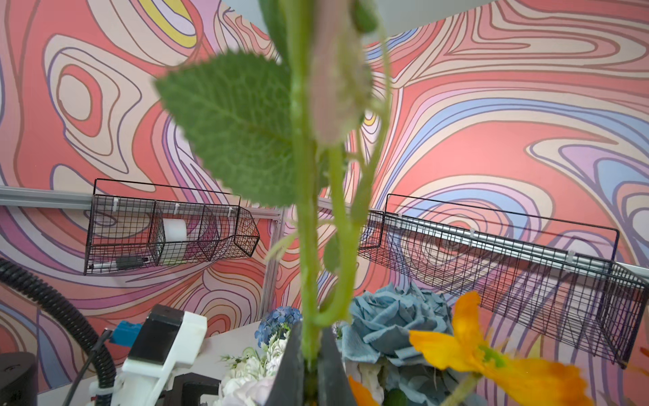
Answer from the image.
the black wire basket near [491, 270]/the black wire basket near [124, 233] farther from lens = black wire basket near [124, 233]
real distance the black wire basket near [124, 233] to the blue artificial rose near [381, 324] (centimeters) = 63.7
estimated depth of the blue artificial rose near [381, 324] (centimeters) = 19.2
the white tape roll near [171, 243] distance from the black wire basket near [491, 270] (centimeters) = 67.8
